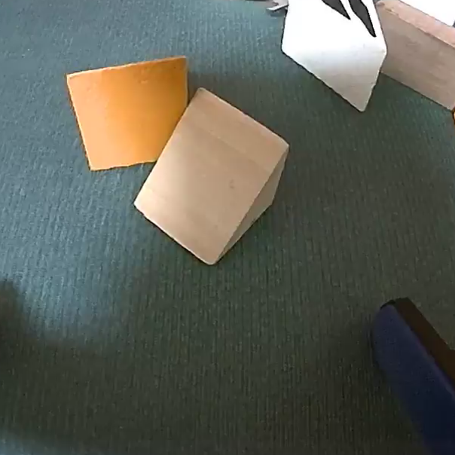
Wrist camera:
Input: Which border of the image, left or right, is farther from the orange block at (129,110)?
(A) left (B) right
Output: B
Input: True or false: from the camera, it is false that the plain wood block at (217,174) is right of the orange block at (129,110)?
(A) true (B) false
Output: B
